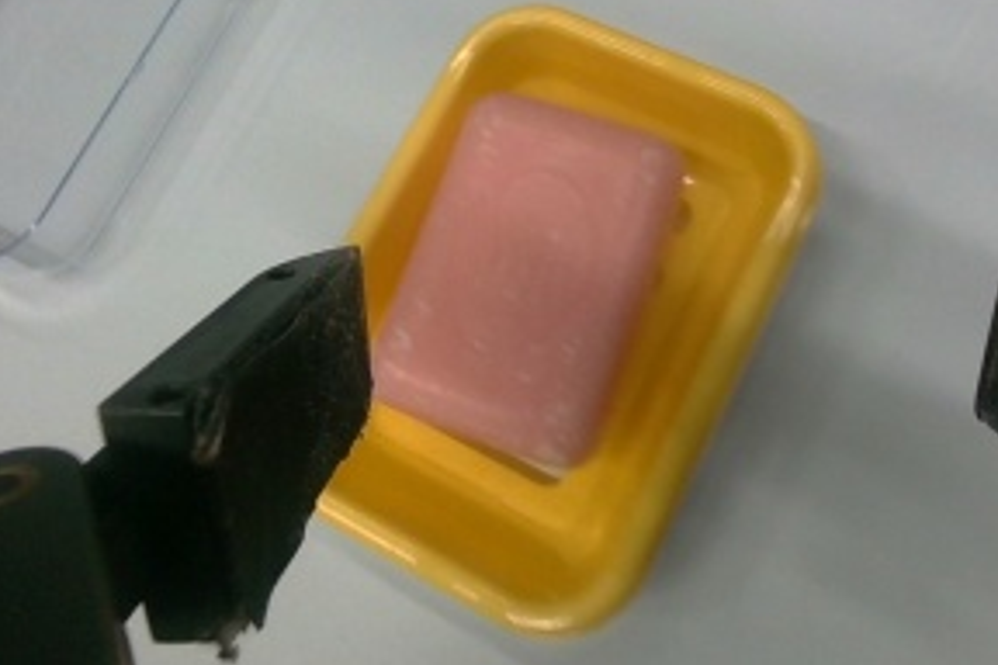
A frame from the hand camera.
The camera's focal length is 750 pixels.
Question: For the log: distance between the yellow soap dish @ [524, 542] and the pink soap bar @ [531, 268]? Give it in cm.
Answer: I'd say 6.3 centimeters.

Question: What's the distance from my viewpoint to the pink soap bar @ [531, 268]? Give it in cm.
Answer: Approximately 16.3 centimeters.

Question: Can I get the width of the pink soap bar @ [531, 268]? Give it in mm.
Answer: I'd put it at 50 millimeters.

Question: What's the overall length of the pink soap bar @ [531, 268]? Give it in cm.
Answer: It comes to about 7.5 centimeters.

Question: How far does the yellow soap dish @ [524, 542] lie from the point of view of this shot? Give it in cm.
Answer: Looks like 17.0 centimeters.

